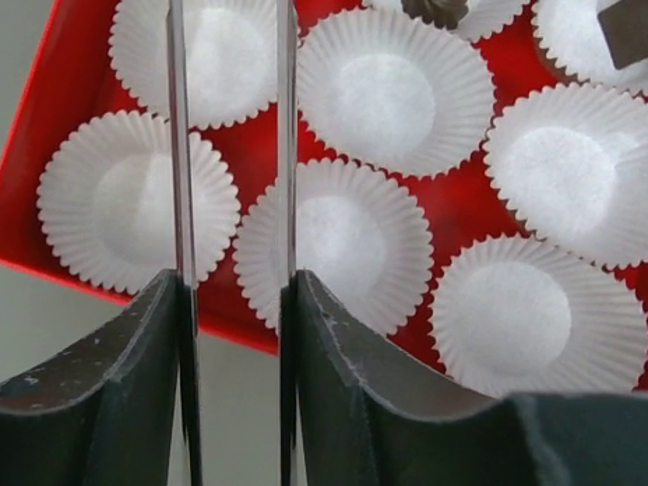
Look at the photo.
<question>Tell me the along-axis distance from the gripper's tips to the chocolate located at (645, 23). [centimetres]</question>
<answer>Estimated 11.3 centimeters.</answer>
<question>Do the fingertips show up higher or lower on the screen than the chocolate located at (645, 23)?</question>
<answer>In the photo, the fingertips appear lower than the chocolate located at (645, 23).</answer>
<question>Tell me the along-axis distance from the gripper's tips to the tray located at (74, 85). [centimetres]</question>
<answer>Estimated 9.6 centimeters.</answer>
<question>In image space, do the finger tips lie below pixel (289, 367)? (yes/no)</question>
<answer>No.</answer>
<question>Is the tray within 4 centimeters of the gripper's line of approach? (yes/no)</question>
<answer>No.</answer>
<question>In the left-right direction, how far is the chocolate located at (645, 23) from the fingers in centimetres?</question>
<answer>16.0 centimeters right, more or less.</answer>
